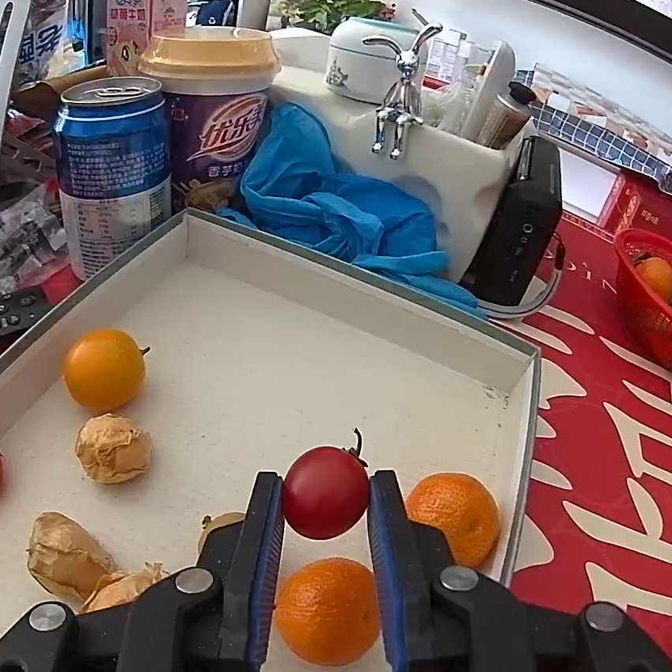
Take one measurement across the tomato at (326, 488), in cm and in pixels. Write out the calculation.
True size ≈ 2.2 cm
Edge pixels: (326, 446), (326, 539)
Size in pixels = 539 - 446 = 93 px
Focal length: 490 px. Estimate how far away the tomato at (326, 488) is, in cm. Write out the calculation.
Distance = focal length × true size / size in pixels = 490 × 2.2 / 93 = 11.6 cm
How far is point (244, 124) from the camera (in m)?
0.247
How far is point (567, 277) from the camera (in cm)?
35.5
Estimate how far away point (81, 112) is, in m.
0.185
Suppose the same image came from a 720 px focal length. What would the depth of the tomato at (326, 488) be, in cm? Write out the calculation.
Distance = focal length × true size / size in pixels = 720 × 2.2 / 93 = 17.0 cm
